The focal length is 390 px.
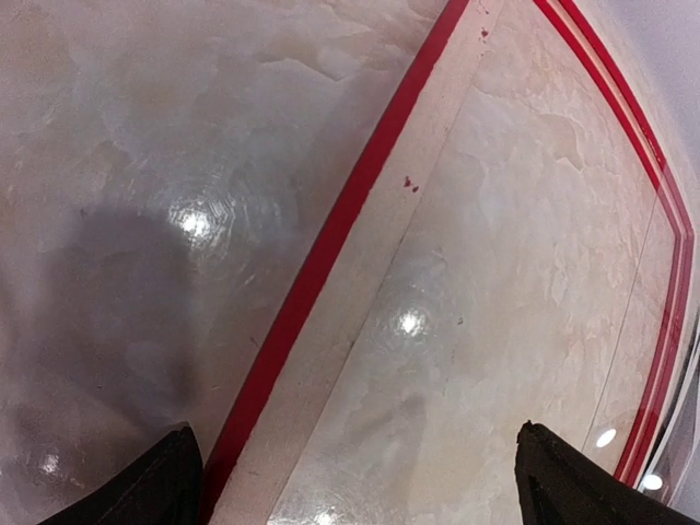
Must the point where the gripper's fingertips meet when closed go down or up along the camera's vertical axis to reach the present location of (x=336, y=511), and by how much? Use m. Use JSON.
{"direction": "down", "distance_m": 0.038}

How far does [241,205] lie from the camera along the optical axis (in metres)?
0.104

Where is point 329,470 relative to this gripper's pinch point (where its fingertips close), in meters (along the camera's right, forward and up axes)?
(-0.008, 0.024, -0.019)

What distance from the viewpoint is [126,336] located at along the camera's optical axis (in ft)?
0.295

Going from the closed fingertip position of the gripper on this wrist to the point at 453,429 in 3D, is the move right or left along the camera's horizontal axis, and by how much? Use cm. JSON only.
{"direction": "right", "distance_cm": 4.0}

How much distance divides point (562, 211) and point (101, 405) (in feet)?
0.683

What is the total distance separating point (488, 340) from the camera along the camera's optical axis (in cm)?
15.0

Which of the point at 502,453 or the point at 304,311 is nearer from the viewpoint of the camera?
the point at 304,311

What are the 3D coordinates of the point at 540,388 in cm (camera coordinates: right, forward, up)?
(9.5, 17.1, -6.3)

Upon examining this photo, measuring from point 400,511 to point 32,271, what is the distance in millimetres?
152

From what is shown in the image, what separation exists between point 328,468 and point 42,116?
140 millimetres

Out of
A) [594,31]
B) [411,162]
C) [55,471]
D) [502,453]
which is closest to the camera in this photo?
[55,471]

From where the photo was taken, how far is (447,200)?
13.9 cm

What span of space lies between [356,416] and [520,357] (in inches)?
3.34

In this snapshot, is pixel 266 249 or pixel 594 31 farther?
pixel 594 31

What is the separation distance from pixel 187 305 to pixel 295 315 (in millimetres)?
32

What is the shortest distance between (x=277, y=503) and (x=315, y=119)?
0.408 ft

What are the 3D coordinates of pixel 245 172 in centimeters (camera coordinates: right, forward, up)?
(-3.0, 10.5, 2.6)

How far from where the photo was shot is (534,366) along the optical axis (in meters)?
0.167

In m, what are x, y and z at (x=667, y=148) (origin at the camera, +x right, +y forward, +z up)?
(0.316, 0.282, 0.114)

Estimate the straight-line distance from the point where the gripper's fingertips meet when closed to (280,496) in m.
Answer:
0.038

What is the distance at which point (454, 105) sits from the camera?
141 mm

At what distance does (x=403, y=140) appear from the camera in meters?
0.129

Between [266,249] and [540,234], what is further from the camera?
[540,234]

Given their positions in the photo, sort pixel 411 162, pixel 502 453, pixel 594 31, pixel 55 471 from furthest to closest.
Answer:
pixel 594 31 → pixel 502 453 → pixel 411 162 → pixel 55 471

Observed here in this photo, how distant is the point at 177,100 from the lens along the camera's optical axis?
0.311ft

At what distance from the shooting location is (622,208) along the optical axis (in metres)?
0.215
